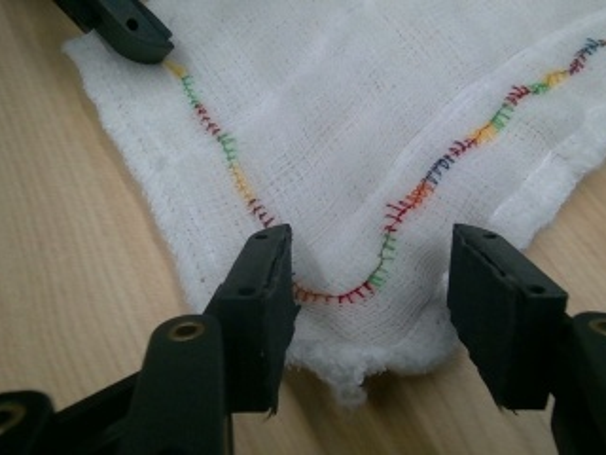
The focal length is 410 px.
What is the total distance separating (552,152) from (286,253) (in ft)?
0.267

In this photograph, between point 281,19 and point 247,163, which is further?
point 281,19

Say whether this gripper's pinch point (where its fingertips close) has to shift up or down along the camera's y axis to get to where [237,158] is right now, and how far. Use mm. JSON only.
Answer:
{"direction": "up", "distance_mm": 26}

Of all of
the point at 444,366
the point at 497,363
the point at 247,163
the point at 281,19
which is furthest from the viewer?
the point at 281,19

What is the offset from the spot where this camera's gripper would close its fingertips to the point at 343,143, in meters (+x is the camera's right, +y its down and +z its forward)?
(-0.006, -0.030, 0.005)

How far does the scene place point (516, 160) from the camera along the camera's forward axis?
0.108 metres

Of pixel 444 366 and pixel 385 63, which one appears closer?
pixel 444 366

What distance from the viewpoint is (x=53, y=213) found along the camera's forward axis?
0.128 metres

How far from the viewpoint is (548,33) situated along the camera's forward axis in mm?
140

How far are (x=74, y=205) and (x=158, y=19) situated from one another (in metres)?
0.067

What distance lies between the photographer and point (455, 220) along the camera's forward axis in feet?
0.329

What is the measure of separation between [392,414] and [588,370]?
0.188 ft

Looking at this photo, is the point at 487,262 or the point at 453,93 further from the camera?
the point at 453,93

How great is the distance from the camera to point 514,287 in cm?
6.4

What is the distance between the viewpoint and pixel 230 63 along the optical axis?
13.5 centimetres

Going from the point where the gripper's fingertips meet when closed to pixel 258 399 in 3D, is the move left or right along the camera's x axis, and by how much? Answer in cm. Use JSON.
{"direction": "left", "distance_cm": 2.5}

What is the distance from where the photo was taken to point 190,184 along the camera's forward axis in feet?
0.369

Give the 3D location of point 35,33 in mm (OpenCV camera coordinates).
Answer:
(-98, -71, 158)

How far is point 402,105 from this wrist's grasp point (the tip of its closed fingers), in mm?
46

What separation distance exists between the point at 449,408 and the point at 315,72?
104 millimetres

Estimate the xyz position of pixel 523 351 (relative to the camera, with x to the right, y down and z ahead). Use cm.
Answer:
(3.6, 2.0, 6.4)

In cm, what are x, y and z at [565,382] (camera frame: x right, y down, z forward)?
(4.1, 2.4, 6.0)

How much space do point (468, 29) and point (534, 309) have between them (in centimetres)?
10.8

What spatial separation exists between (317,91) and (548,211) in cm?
7.4

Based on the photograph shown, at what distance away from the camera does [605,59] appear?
5.29 inches

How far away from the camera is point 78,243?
124mm

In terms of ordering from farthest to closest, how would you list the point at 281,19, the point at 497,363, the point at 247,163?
1. the point at 281,19
2. the point at 247,163
3. the point at 497,363
